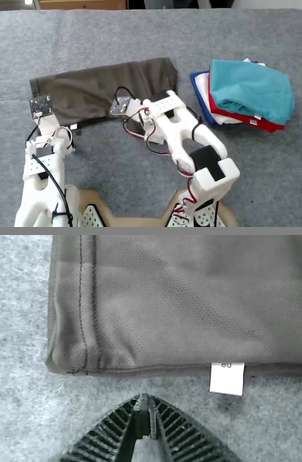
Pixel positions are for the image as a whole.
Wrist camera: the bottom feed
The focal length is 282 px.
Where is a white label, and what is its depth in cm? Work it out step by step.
Location: (226, 378)
Edge pixels: (210, 377), (243, 379)
Size in pixels = √((243 - 210)² + (379 - 377)²) = 33 px
Physical size ≈ 1.4 cm
Distance = focal length · physical size / size in pixels = 282 · 1.4 / 33 = 12.0 cm
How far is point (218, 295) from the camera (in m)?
0.14
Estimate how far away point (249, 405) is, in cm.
13.7
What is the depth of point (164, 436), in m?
0.10
